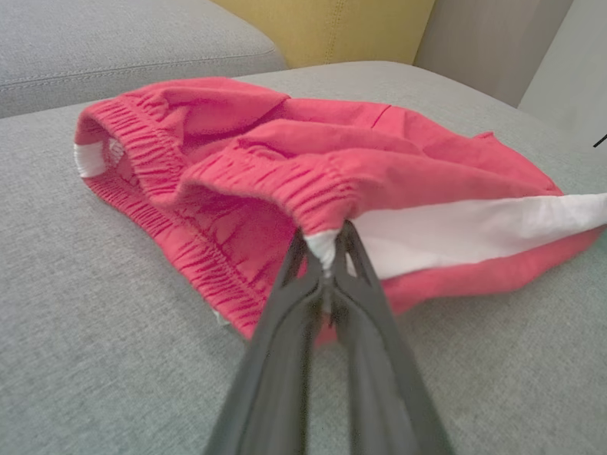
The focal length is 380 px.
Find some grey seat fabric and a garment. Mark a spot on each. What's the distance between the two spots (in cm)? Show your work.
Grey seat fabric: at (32, 345), depth ≈ 12.9 cm
Garment: at (230, 163), depth ≈ 12.0 cm
Gap across the image ≈ 9.7 cm
Depth gap = 12.9 - 12.0 = 0.9 cm
Total distance = sqrt(gap across the image^2 + depth gap^2) = sqrt(9.7^2 + 0.9^2) = 9.7 cm
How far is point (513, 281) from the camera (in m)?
0.18
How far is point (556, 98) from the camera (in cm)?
90.6
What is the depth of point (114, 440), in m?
0.11
